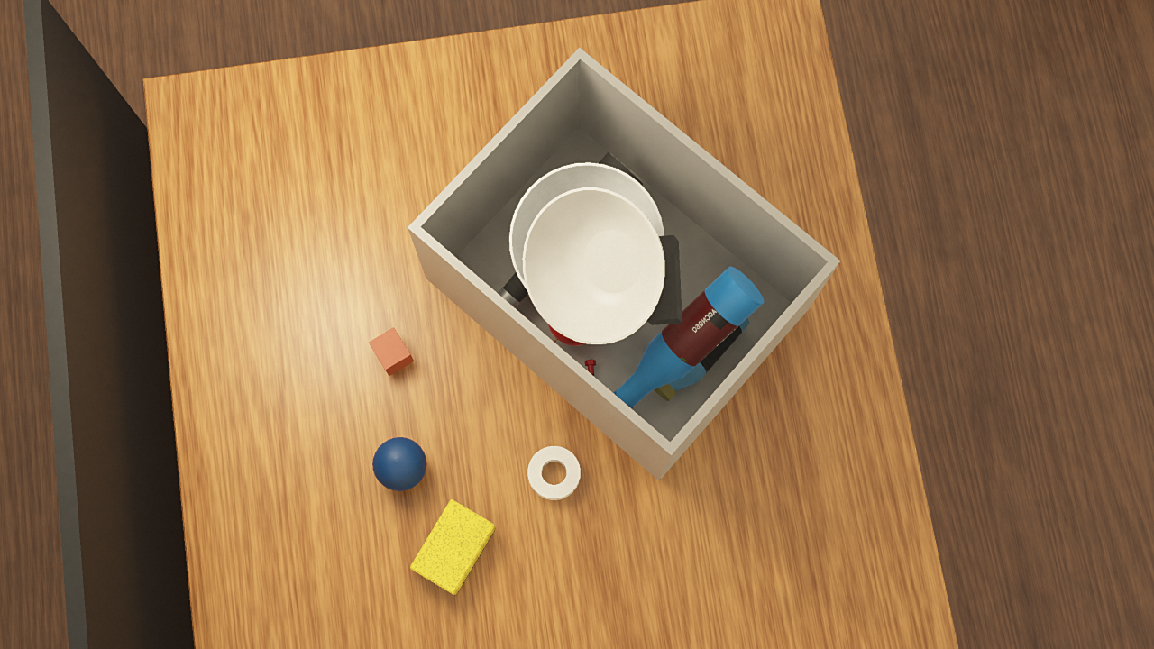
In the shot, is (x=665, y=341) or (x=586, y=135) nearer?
(x=665, y=341)

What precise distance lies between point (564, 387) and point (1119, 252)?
1.422m

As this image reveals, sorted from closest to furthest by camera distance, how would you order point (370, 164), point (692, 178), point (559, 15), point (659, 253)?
point (659, 253) → point (692, 178) → point (370, 164) → point (559, 15)

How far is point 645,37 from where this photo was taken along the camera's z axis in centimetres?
194.5

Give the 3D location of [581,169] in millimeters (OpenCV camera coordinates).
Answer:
(5, -186, 1713)

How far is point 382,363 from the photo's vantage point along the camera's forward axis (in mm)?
1795

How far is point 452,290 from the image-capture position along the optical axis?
178.3cm

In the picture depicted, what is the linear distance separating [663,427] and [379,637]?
0.438 m

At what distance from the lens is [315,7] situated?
2804 mm

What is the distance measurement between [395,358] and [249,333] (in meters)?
0.202

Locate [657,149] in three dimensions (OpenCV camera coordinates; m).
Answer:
(0.099, -0.215, 1.755)

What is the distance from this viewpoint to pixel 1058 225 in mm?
2707

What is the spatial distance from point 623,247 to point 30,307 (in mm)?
1457

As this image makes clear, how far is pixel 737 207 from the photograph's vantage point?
171.5 centimetres

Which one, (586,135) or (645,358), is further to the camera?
(586,135)

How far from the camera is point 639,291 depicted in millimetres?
1667

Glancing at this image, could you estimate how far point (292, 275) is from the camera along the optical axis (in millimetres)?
1862
